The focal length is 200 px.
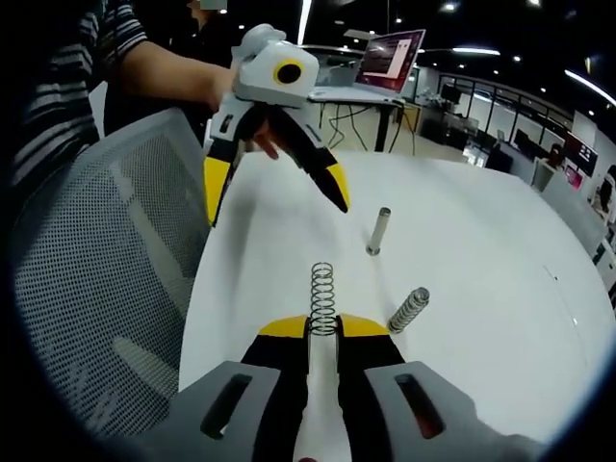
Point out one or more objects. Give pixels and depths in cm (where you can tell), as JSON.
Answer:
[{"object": "bare pin", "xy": [377, 232], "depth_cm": 21.1}, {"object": "held spring", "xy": [322, 297]}, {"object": "laptop", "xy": [390, 60], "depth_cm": 44.2}, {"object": "sprung pin", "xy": [409, 310], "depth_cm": 13.4}, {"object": "mesh chair", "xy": [107, 261]}]

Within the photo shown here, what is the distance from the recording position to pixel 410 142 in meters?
3.338

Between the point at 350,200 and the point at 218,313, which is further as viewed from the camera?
the point at 350,200

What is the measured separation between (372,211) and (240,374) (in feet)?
0.915

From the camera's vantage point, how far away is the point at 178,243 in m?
0.219

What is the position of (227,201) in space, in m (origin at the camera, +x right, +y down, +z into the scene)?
(-0.141, -0.043, 0.303)

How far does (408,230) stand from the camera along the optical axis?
0.266 m

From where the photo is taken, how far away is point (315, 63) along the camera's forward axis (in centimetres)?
14.3

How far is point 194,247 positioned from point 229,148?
16.1 cm

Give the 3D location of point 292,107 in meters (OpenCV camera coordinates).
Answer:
(-0.026, -0.131, 0.192)

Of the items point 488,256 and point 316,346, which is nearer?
point 316,346

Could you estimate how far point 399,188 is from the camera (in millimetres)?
363

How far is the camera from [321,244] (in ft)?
0.783

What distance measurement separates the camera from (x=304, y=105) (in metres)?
0.197

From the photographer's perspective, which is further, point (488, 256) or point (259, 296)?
point (488, 256)

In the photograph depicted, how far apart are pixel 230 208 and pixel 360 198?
0.204 m

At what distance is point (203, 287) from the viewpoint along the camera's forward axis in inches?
7.16

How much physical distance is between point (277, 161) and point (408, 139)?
3.986 meters
